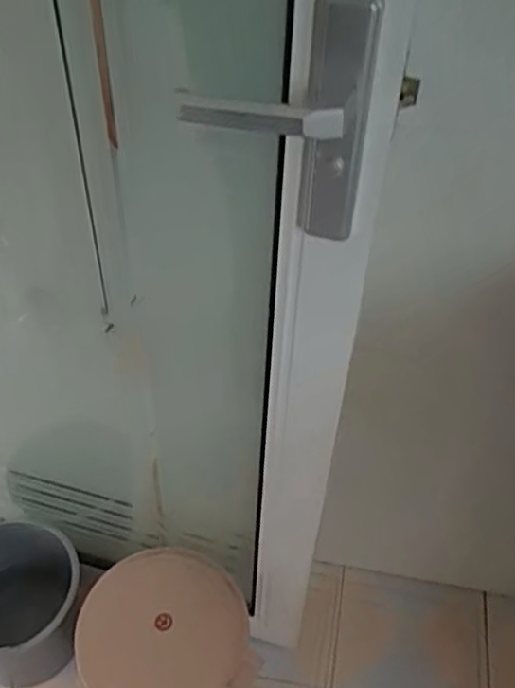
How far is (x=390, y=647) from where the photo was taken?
1.155 m

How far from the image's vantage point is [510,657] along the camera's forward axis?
1.100 m

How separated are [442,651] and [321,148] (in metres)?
0.968

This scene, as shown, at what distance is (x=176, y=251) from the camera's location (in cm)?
123.8

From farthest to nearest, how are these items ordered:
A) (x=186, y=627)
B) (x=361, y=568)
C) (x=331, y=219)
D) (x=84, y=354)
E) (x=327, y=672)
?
1. (x=84, y=354)
2. (x=361, y=568)
3. (x=327, y=672)
4. (x=186, y=627)
5. (x=331, y=219)

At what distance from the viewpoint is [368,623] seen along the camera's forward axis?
1181 mm

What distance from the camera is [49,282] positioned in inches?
58.66

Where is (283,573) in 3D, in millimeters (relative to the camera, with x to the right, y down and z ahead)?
(38, 338, 1005)

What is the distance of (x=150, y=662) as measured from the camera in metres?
0.880

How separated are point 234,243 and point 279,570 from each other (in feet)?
1.865

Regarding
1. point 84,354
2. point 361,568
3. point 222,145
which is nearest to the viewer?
point 222,145

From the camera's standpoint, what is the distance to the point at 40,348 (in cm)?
160.4

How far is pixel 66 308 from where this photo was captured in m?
1.524

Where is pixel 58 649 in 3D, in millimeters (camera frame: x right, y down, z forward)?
(-315, 482, 1078)

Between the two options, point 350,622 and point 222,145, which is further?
point 350,622

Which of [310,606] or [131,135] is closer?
[131,135]

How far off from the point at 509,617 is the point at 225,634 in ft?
1.732

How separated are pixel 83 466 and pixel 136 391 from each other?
0.301 meters

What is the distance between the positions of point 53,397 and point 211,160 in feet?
2.835

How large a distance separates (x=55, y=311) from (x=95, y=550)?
2.153ft

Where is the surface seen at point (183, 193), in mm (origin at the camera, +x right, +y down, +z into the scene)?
(-119, -240, 1091)

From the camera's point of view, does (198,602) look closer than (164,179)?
Yes

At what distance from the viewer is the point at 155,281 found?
4.358 ft
